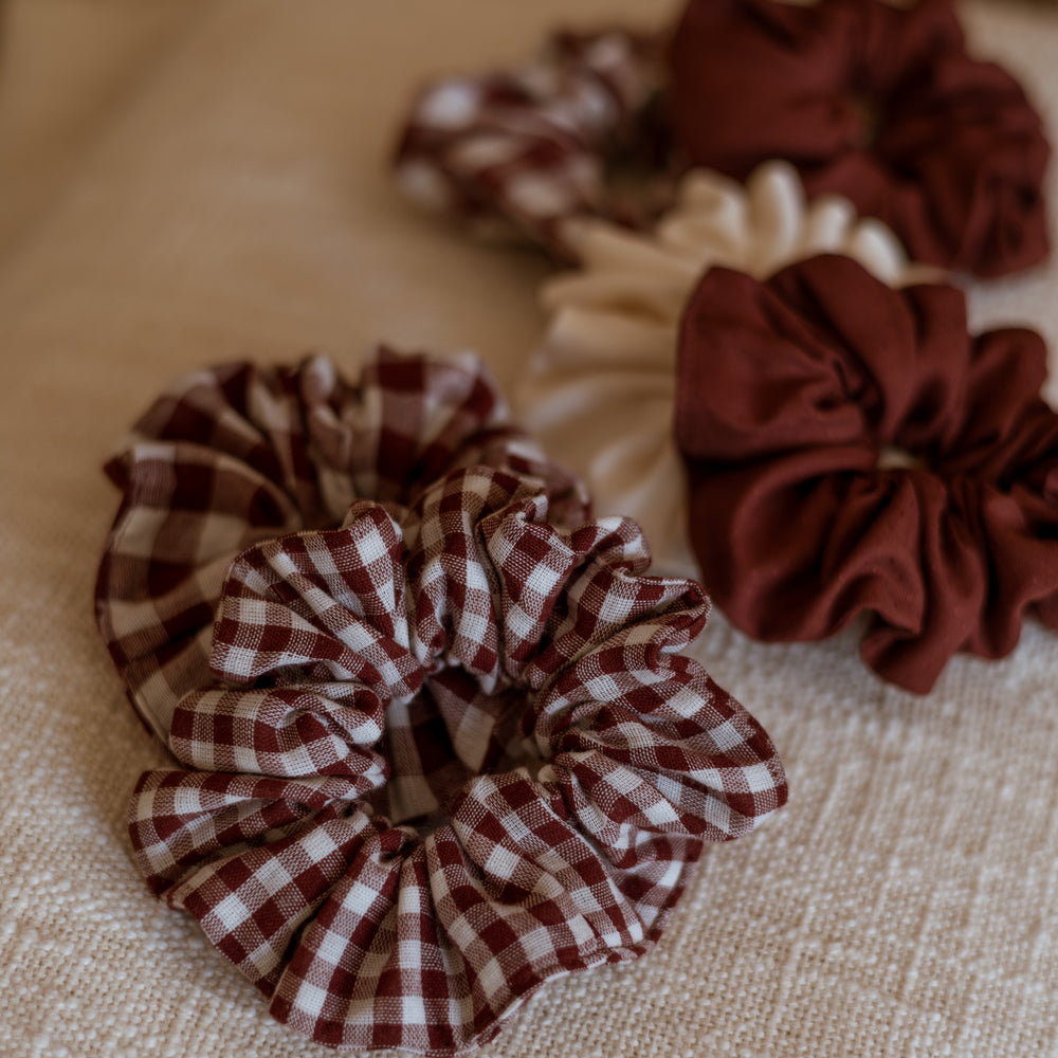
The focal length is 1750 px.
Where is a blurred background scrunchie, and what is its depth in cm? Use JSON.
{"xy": [639, 330], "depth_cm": 43.5}
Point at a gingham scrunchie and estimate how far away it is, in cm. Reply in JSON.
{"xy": [543, 140], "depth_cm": 49.3}
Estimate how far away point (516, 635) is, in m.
0.36
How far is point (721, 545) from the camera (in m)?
0.39
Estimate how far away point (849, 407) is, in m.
0.40
